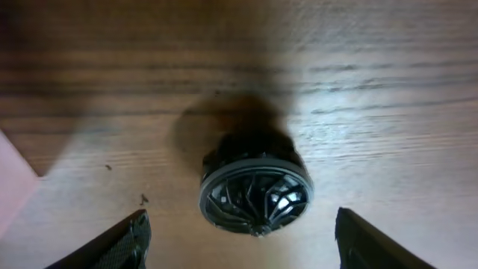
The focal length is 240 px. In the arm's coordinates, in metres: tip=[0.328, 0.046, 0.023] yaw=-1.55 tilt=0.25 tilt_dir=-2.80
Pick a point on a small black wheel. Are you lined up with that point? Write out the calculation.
Small black wheel: at (254, 190)
Going straight down, the gripper lands at: (234, 204)
Offset right in the picture ~ 0.008 m
Offset up in the picture ~ 0.007 m
Picture right, in the arm's axes = (cos(yaw), sin(yaw)) = (cos(-1.55), sin(-1.55)) = (0.021, -1.000)
Picture up, in the arm's axes = (-sin(yaw), cos(yaw)) = (1.000, 0.021)
Move = offset right * picture right + offset up * picture up = 0.008 * (0.021, -1.000) + 0.007 * (1.000, 0.021) = (0.007, -0.008) m
New position = tip + move = (0.328, 0.046) + (0.007, -0.008) = (0.335, 0.038) m
Length of the move = sqrt(0.007**2 + (-0.008)**2) = 0.011 m
Lined up (within 0.02 m)? 0.011 < 0.02, so yes
